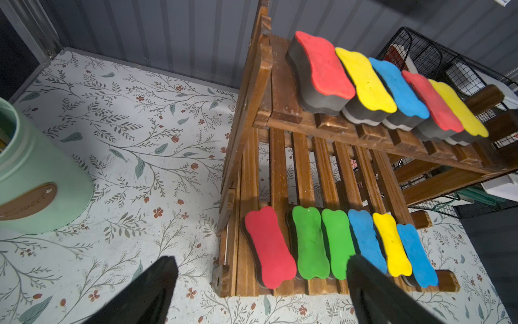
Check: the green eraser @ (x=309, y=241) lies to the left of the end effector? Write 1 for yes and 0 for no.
0

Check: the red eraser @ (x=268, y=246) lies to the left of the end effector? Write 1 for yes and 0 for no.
0

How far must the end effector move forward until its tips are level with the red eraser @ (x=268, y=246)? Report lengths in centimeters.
~6.4cm

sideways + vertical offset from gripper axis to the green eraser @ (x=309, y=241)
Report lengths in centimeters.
right 5.5cm, down 7.3cm

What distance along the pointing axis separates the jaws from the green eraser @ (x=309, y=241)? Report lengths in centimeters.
~7.7cm

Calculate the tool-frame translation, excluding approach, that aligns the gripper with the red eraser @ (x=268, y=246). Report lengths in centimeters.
right 1.0cm, down 6.5cm

